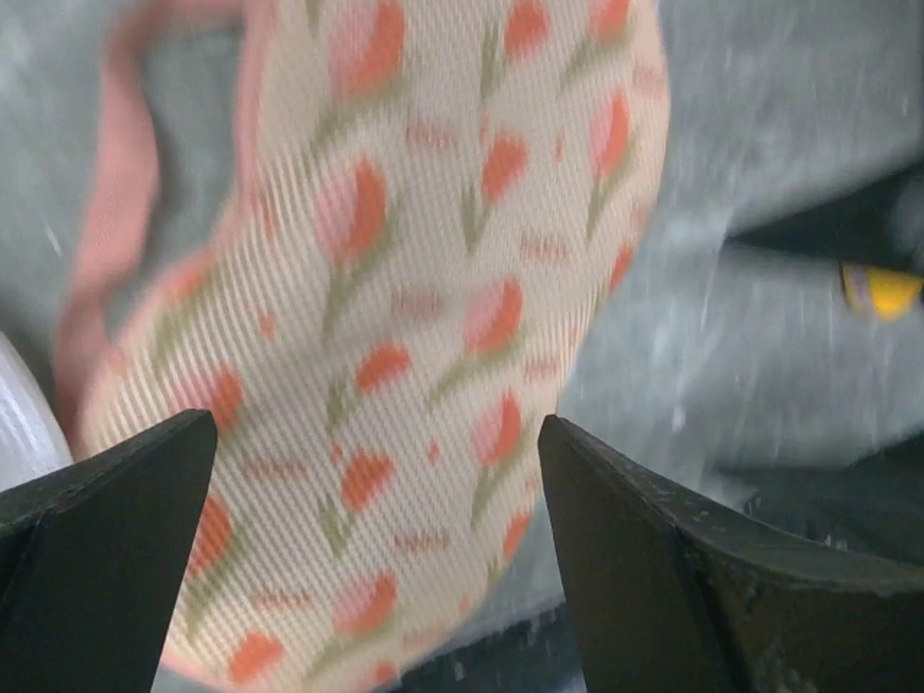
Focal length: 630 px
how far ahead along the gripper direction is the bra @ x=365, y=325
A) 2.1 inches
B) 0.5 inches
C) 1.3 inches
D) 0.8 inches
A
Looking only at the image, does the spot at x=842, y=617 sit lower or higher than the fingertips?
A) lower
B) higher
A
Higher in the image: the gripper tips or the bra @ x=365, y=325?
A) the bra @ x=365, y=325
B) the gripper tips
A
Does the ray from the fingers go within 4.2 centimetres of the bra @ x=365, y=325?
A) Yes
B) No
A
